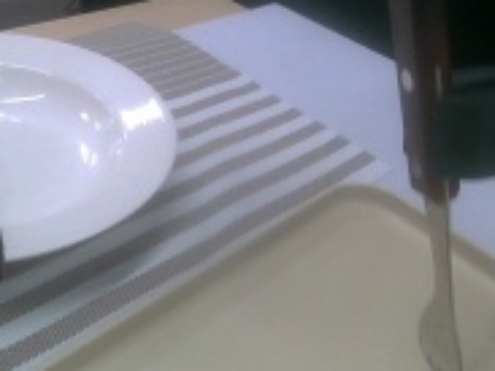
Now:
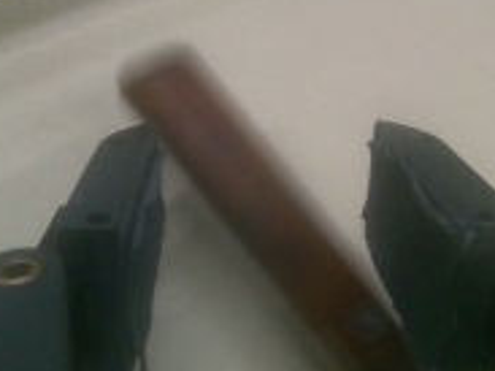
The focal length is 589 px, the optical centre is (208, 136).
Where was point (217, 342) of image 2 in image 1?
out of view
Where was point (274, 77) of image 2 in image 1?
out of view
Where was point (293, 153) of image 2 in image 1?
out of view
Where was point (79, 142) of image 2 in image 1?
out of view
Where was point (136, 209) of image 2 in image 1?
on the gripper
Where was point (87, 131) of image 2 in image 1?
out of view
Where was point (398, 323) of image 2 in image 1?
on the gripper
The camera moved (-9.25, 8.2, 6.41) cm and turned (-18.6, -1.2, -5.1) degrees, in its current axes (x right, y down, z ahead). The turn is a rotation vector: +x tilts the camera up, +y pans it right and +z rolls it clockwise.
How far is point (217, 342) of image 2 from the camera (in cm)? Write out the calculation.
Match in image 1: out of view, so can't triangulate
Depth ≈ 11.0 cm
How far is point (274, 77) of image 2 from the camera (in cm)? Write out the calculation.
Match in image 1: out of view, so can't triangulate
Depth ≈ 15.4 cm
